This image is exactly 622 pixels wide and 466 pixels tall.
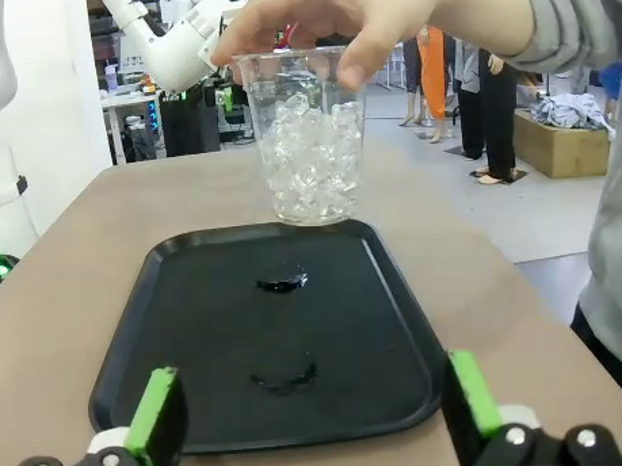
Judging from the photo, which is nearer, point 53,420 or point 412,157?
point 53,420

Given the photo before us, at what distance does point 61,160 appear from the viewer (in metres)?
1.722

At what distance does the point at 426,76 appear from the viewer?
13.010ft

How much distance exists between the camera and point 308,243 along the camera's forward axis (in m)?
0.564

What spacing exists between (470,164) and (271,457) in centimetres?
369.9

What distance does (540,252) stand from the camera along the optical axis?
7.751 ft

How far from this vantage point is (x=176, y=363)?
1.244 ft

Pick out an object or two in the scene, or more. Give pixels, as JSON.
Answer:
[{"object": "cup", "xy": [313, 155]}]

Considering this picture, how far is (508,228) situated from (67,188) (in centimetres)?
228.4

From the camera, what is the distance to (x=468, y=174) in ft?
11.435

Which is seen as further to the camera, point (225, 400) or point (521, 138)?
point (521, 138)

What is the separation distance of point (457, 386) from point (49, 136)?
192.3 centimetres

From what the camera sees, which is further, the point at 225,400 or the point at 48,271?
the point at 48,271

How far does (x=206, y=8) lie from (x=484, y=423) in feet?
2.336

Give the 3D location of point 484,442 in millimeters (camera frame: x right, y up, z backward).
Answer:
(41, -49, -102)

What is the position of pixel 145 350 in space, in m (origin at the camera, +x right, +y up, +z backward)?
(-0.142, -0.103, -0.395)

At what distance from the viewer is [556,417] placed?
29.5 cm

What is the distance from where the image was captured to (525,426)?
9.9 centimetres
